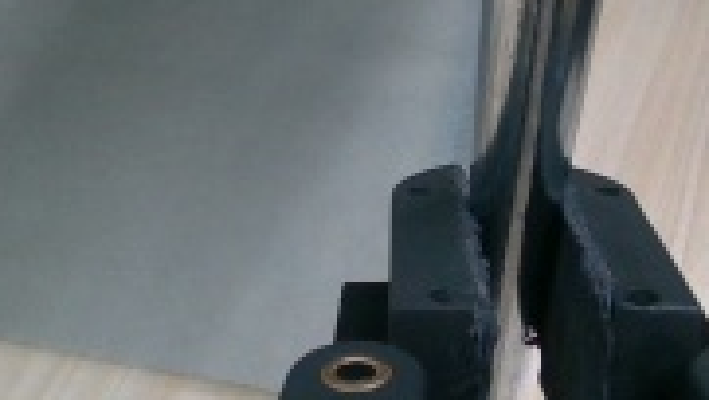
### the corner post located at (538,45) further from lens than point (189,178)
No.

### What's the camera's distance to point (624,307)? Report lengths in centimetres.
Somewhere near 7.5 cm.

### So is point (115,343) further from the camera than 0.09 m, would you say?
Yes.

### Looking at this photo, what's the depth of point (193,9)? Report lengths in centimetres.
Estimated at 31.2 cm.

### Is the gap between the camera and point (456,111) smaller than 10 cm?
No.

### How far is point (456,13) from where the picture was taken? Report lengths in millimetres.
Close to 303 mm.

